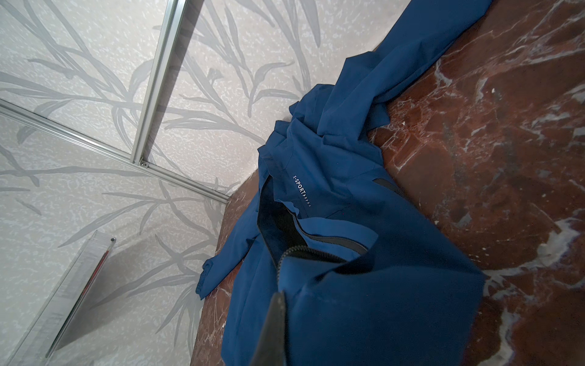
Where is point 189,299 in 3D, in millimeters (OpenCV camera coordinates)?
(-352, 397, 760)

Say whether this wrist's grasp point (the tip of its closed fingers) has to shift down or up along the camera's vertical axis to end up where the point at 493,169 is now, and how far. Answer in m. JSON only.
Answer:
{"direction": "up", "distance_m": 0.066}

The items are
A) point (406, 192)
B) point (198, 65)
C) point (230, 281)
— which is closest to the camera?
point (406, 192)

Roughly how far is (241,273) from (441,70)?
1.764ft

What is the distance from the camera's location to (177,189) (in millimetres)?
902

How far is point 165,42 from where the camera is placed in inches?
18.94

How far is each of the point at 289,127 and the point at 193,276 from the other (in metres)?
0.666

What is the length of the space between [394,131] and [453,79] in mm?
94

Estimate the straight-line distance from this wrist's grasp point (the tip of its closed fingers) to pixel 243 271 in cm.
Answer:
44.2

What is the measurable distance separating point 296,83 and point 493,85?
16.83 inches

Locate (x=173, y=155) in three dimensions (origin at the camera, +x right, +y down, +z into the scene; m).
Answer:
(-0.439, -0.109, 0.811)

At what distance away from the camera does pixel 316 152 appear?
1.250 ft

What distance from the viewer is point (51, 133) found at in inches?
27.94

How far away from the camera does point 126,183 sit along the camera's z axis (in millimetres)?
793

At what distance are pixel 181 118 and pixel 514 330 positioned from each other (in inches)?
31.71

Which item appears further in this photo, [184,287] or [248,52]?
[184,287]

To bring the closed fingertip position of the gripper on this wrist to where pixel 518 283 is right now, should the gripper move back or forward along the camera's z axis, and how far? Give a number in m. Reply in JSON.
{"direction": "forward", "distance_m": 0.079}

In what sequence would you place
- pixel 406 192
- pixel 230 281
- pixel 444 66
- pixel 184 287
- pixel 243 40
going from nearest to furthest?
pixel 406 192
pixel 444 66
pixel 243 40
pixel 230 281
pixel 184 287

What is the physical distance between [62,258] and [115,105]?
456mm

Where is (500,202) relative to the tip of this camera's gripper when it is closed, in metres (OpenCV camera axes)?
(0.213, -0.034, 0.107)

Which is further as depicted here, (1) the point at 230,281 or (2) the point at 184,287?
(2) the point at 184,287

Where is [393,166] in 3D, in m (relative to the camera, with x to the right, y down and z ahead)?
(0.165, -0.026, 0.314)

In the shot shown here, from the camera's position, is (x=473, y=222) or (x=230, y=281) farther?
(x=230, y=281)

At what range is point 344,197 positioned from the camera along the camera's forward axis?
1.043 ft

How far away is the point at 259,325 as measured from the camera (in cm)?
34.9

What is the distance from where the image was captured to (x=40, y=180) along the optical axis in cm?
64.9

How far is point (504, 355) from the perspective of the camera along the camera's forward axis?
0.166 m
